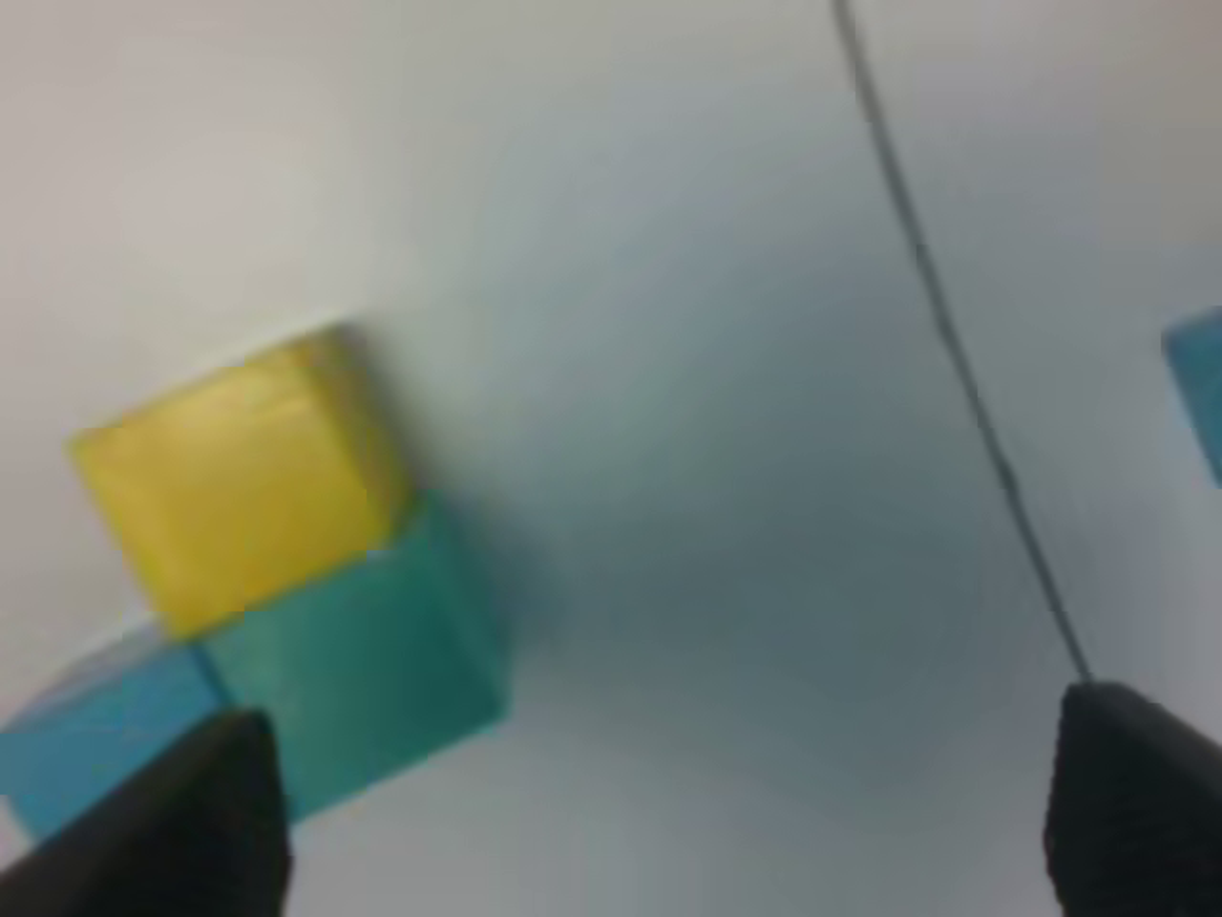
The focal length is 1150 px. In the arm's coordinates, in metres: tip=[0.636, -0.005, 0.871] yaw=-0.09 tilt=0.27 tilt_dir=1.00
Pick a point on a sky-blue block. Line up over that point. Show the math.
Sky-blue block: pixel (121, 705)
Spot straight below the gripper: (554, 528)
Error right in the picture: about -0.076 m
Error up in the picture: about -0.021 m
Picture right, in the arm's axes = (cos(yaw), sin(yaw)) = (cos(-0.09), sin(-0.09)) = (0.996, -0.090)
Picture up, in the arm's axes = (-sin(yaw), cos(yaw)) = (0.090, 0.996)
Move = error right * picture right + error up * picture up = -0.076 * (0.996, -0.090) + (-0.021) * (0.090, 0.996) = (-0.078, -0.014) m
New position = tip + move = (0.636, -0.005) + (-0.078, -0.014) = (0.558, -0.019) m
Length of the move = sqrt((-0.078)^2 + (-0.014)^2) = 0.079 m
Already lined up (within 0.02 m)? 0.079 >= 0.02, so no
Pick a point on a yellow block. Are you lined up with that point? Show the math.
Yellow block: pixel (260, 476)
Spot straight below the gripper: (554, 528)
Error right in the picture: about -0.052 m
Error up in the picture: about 0.018 m
Picture right, in the arm's axes = (cos(yaw), sin(yaw)) = (cos(-0.09), sin(-0.09)) = (0.996, -0.090)
Picture up, in the arm's axes = (-sin(yaw), cos(yaw)) = (0.090, 0.996)
Move = error right * picture right + error up * picture up = -0.052 * (0.996, -0.090) + 0.018 * (0.090, 0.996) = (-0.050, 0.023) m
New position = tip + move = (0.636, -0.005) + (-0.050, 0.023) = (0.586, 0.018) m
Length of the move = sqrt((-0.050)^2 + 0.023^2) = 0.055 m
Lined up (within 0.02 m)? 0.055 >= 0.02, so no
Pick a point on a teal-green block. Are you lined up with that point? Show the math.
Teal-green block: pixel (375, 663)
Spot straight below the gripper: (554, 528)
Error right in the picture: about -0.035 m
Error up in the picture: about -0.015 m
Picture right, in the arm's axes = (cos(yaw), sin(yaw)) = (cos(-0.09), sin(-0.09)) = (0.996, -0.090)
Picture up, in the arm's axes = (-sin(yaw), cos(yaw)) = (0.090, 0.996)
Move = error right * picture right + error up * picture up = -0.035 * (0.996, -0.090) + (-0.015) * (0.090, 0.996) = (-0.036, -0.012) m
New position = tip + move = (0.636, -0.005) + (-0.036, -0.012) = (0.600, -0.017) m
Length of the move = sqrt((-0.036)^2 + (-0.012)^2) = 0.038 m
Lined up (within 0.02 m)? 0.038 >= 0.02, so no
